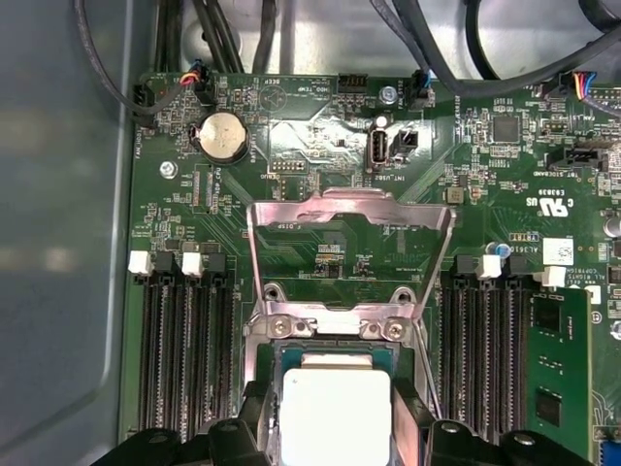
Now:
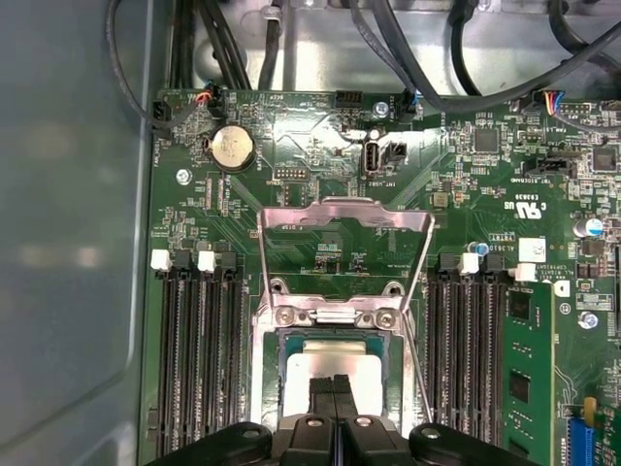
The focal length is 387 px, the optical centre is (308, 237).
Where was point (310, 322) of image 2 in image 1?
[310, 333]
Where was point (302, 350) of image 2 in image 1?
[300, 365]
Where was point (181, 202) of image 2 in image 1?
[166, 198]
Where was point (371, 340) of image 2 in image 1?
[378, 353]
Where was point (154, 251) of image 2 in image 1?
[133, 253]
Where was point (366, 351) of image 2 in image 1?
[372, 366]
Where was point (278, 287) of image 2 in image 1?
[274, 294]
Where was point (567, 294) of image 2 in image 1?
[597, 301]
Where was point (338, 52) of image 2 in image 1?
[340, 33]
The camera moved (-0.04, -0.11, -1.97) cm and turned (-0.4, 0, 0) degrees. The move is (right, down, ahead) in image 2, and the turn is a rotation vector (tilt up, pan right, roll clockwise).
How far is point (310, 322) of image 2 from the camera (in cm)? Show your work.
In image 1: (310, 333)
Lens distortion: small
Corrected for the turn = (310, 333) rotated by (0.4, 0, 0) degrees = (310, 330)
Shift in y = 330 − 322 = 8 px, too small to triangulate
Depth by eye ≈ 17.7 cm
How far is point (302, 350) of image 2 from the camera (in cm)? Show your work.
In image 1: (300, 365)
Lens distortion: small
Corrected for the turn = (300, 365) rotated by (0.4, 0, 0) degrees = (300, 362)
Shift in y = 362 − 350 = 12 px
Pixels from centre = 362 − 237 = 125 px
Depth = (focal length × move down − pixels from centre × move ahead) / shift = (387 × (-0.11) − 125 × (-1.97)) / 12 = (-42.57 − (-246.25)) / 12 = 203.68 / 12 = 17.0 cm
